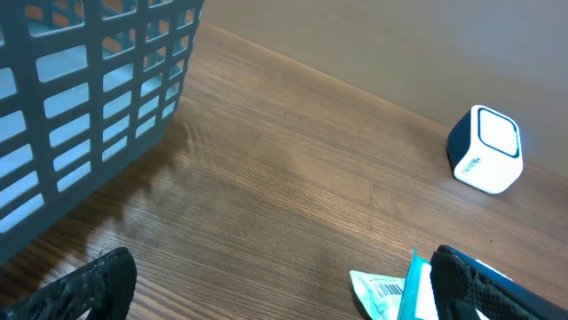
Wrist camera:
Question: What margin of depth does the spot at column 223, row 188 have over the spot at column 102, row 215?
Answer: Roughly 60 mm farther from the camera.

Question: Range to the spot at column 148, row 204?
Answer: Its depth is about 257 mm.

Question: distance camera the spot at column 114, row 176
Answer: Looks like 266 mm.

